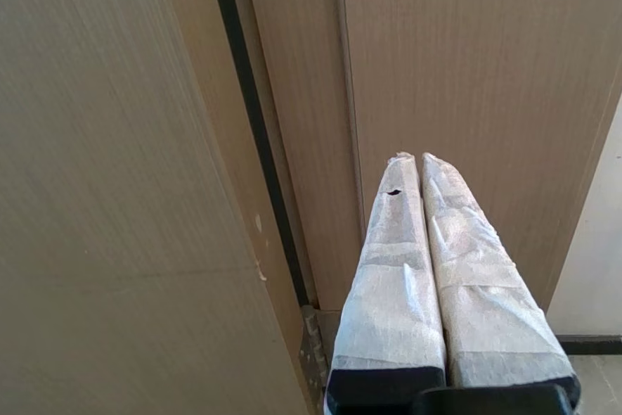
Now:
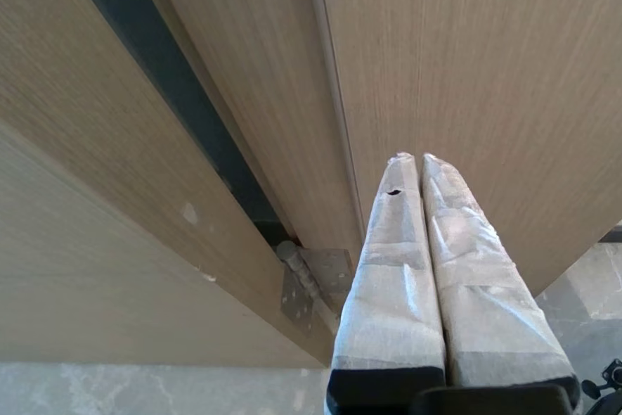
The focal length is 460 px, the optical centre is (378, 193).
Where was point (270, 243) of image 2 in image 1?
[298, 297]
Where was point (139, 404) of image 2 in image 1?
out of view
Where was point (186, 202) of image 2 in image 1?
[258, 213]
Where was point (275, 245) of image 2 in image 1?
[300, 304]
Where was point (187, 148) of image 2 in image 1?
[262, 181]
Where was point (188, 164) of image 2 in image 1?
[262, 191]
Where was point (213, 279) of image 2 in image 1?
[264, 279]
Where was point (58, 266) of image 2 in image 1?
[164, 259]
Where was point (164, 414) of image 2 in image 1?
out of view
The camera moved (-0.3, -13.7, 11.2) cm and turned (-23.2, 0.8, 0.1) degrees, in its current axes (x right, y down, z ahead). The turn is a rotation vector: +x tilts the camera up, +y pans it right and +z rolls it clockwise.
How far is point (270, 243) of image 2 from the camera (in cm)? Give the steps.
In image 1: (298, 297)
Lens distortion: small
With the camera's turn undone = (298, 297) rotated by (23.2, -0.8, -0.1) degrees = (292, 108)
Parallax in y = 108 - 243 = -135 px
Pixels from centre = 108 - 193 = -85 px
Depth = (focal length * move down - pixels from centre * move ahead) / parallax = (460 * (-13.7) - (-85) * 11.2) / (-135) = (-6302 - (-952)) / (-135) = -5350 / (-135) = 39.6 cm
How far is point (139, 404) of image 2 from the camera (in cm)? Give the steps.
In image 1: out of view, so can't triangulate
Depth ≈ 67.1 cm
